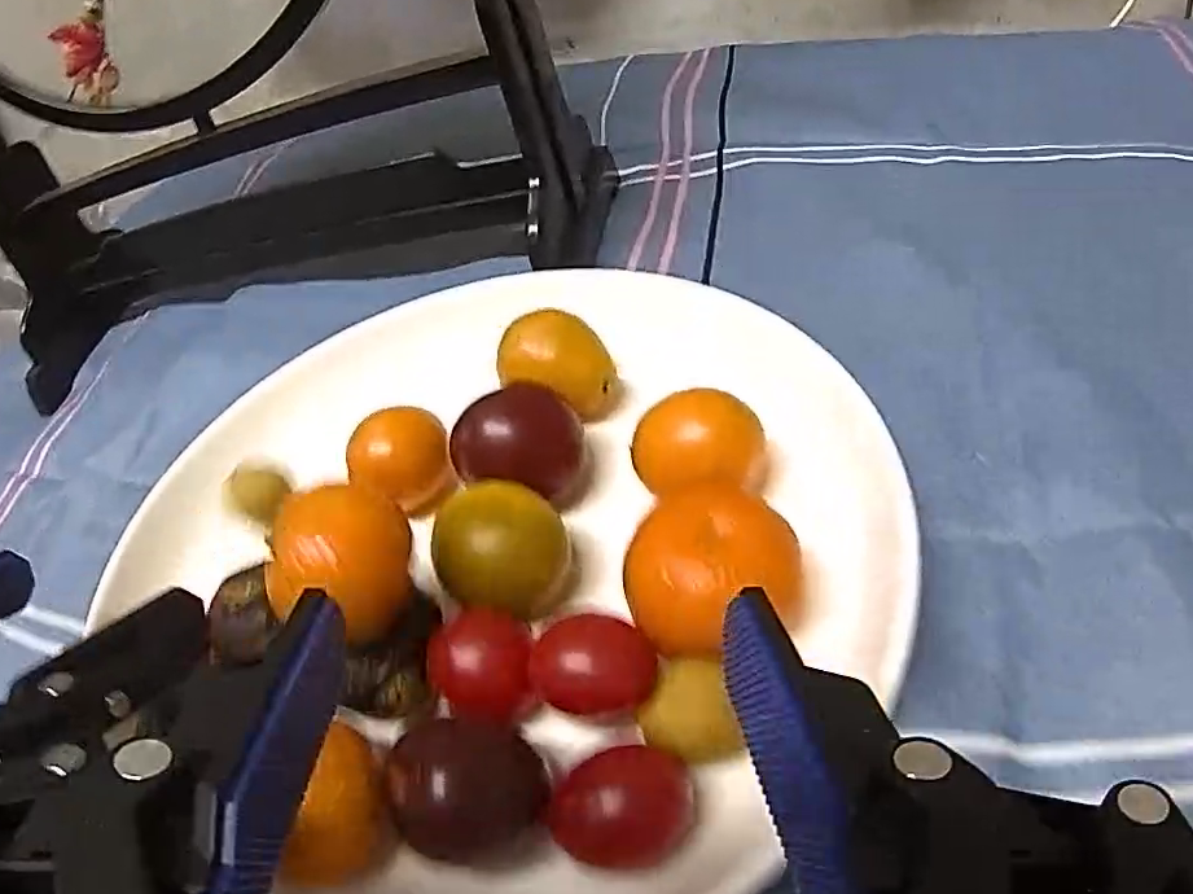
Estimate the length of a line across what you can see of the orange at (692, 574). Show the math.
Real size ≈ 4.3 cm
Edge pixels: (627, 601), (793, 534)
Size in pixels = sqrt((793 - 627)^2 + (601 - 534)^2) = 179 px
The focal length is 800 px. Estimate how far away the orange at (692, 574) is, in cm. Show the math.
Depth = focal length * real size / size in pixels = 800 * 4.3 / 179 = 19.2 cm
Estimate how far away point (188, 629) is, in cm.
15.8
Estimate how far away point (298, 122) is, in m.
0.347
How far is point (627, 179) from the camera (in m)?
0.417
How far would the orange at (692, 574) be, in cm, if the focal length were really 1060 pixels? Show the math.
Depth = focal length * real size / size in pixels = 1060 * 4.3 / 179 = 25.5 cm
